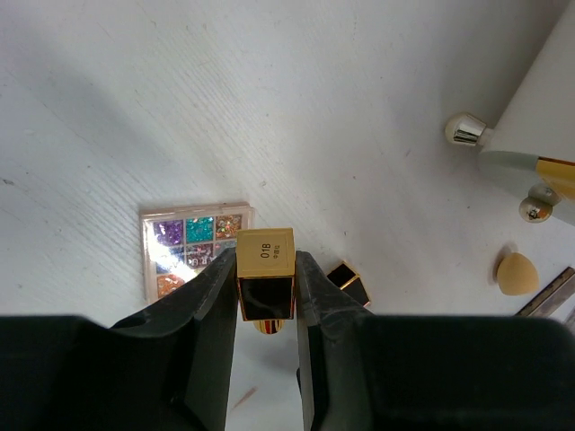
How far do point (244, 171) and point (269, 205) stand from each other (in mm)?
32

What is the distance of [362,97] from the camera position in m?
0.244

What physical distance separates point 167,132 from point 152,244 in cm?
6.9

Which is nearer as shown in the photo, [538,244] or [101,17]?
[101,17]

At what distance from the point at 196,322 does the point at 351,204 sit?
0.220m

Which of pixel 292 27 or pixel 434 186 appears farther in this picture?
pixel 434 186

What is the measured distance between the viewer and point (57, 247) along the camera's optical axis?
0.198 meters

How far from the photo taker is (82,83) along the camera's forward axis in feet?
0.566

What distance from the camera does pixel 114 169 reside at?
19.5 centimetres

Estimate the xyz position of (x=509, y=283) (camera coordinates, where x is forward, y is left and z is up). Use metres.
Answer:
(0.398, -0.261, -0.073)

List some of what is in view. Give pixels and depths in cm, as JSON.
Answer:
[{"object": "small glitter eyeshadow palette", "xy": [184, 246], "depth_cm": 22.7}]

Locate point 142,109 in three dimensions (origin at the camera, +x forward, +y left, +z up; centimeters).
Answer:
(18.9, 7.4, 5.9)

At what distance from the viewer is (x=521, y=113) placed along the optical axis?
22.8 centimetres

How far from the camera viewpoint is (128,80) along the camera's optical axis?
0.592ft

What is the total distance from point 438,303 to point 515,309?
179 mm

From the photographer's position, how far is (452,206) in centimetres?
33.4

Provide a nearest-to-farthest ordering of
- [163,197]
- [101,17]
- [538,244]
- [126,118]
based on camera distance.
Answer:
1. [101,17]
2. [126,118]
3. [163,197]
4. [538,244]

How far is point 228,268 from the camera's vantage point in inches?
4.69
